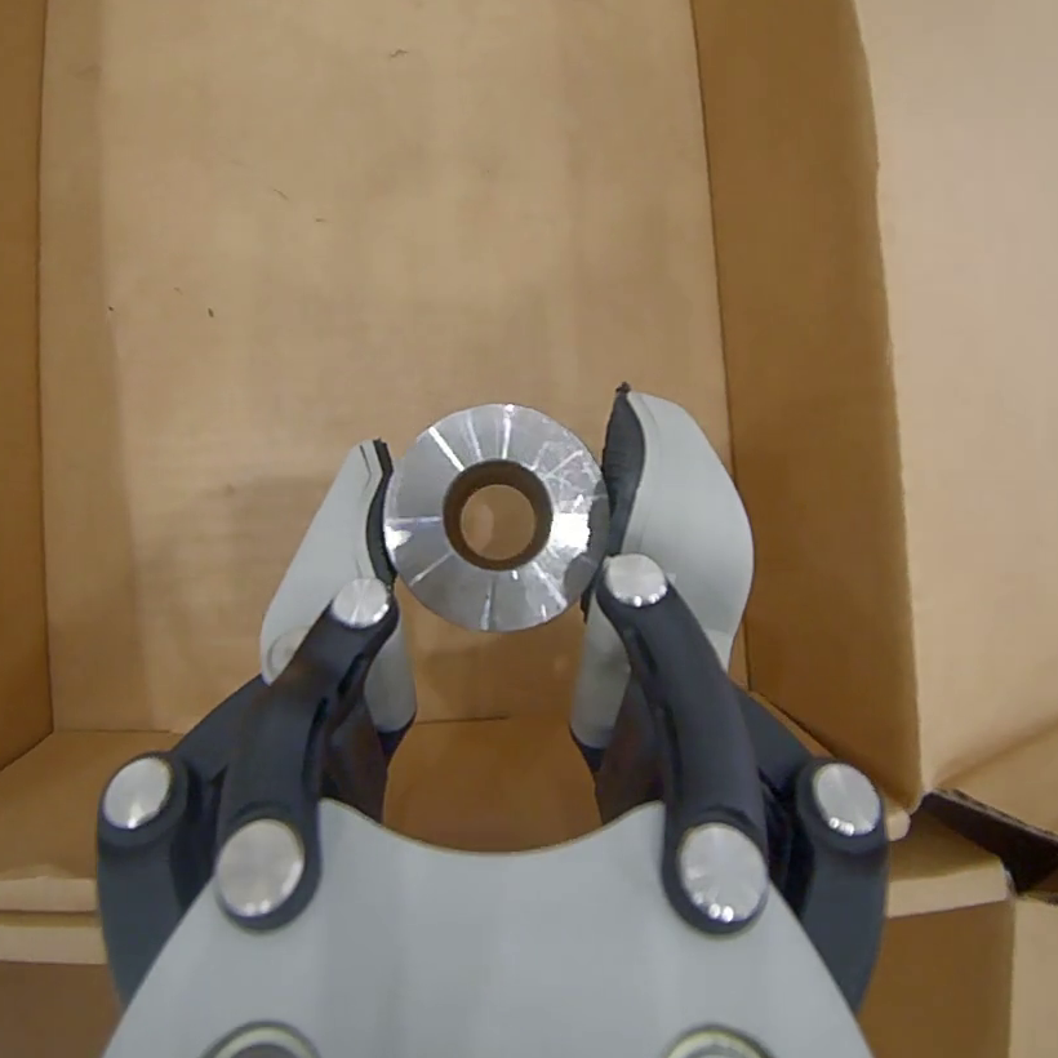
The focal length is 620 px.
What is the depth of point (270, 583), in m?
0.18
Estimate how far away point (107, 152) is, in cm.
17.9
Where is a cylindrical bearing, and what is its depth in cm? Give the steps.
Location: (520, 585)
Edges: (495, 404), (495, 630)
Apparent size = 630 − 404 = 226 px
Real size ≈ 3.9 cm
Distance from the camera = focal length × real size / apparent size = 620 × 3.9 / 226 = 10.7 cm
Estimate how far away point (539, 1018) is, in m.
0.05
